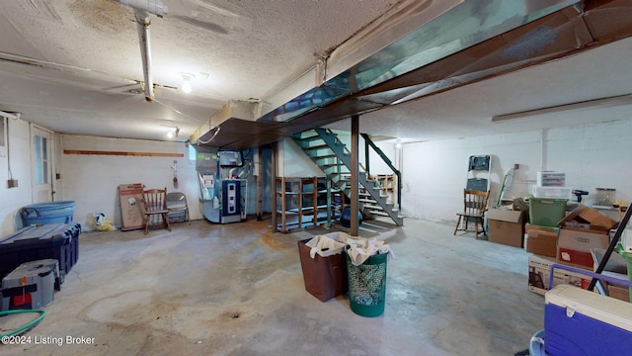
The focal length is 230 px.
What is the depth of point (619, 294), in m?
1.892
